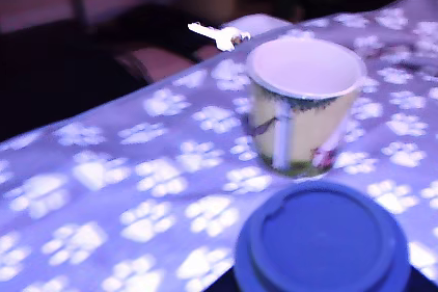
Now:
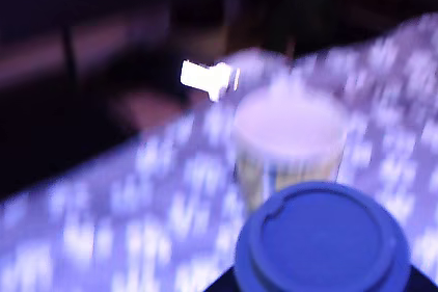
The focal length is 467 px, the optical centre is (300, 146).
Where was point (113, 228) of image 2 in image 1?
[125, 165]
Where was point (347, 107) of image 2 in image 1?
hidden
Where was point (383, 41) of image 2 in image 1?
[394, 3]
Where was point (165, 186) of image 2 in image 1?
[176, 128]
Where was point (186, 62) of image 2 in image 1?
[194, 24]
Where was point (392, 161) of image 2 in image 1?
[403, 116]
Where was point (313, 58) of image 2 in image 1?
[323, 19]
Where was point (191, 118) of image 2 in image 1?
[201, 70]
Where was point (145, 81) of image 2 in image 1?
[154, 37]
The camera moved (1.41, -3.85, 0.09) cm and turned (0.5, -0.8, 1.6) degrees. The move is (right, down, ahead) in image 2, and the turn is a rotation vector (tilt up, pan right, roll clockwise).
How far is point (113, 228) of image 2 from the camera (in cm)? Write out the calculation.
In image 1: (125, 165)
Lens distortion: small
Corrected for the turn = (125, 165) rotated by (-0.5, 0.8, -1.6) degrees = (133, 174)
Parallax in y = 174 - 228 = -54 px
Pixels from centre = 174 - 146 = 28 px
Depth = (focal length · move down - pixels from centre · move ahead) / parallax = (467 · (-3.85) - 28 · 0.09) / (-54) = (-1797.95 - 2.52) / (-54) = -1800.47 / (-54) = 33.3 cm
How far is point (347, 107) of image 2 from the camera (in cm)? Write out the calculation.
In image 1: hidden, so can't triangulate
Depth ≈ 49.1 cm
